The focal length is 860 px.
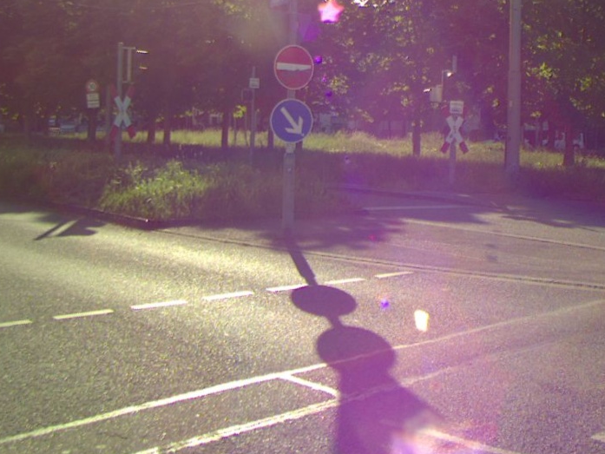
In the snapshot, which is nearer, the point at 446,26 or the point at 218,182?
the point at 218,182

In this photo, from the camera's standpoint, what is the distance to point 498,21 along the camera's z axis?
2745cm

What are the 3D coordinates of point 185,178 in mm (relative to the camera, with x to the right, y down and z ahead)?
(-2100, -855, 15539)

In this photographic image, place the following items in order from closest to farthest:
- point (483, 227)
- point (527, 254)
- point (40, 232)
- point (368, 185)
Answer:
point (527, 254) → point (40, 232) → point (483, 227) → point (368, 185)

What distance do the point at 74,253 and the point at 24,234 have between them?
204 cm

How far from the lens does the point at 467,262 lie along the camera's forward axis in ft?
32.4

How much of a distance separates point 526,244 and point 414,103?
24.2 m

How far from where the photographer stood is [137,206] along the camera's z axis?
13967 mm

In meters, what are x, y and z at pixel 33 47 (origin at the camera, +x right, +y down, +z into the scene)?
(-13.08, -8.46, 41.78)

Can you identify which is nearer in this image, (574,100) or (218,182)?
(218,182)

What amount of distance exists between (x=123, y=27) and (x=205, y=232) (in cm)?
2583

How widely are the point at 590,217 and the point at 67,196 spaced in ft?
31.4

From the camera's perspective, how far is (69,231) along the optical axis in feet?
40.7

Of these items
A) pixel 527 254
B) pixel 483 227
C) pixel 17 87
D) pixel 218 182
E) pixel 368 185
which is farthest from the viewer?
pixel 17 87

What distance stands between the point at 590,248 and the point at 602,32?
26.5m

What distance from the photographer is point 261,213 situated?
47.2ft

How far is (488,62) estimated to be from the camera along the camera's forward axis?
27741 mm

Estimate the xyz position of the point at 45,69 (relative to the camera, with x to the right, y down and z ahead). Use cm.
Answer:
(-1233, -728, 4131)

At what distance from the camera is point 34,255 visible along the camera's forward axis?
33.4ft

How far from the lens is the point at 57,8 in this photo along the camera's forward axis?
139 feet

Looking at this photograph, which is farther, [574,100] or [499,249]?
[574,100]

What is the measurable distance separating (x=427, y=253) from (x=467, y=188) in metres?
12.0

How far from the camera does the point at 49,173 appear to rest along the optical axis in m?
17.6
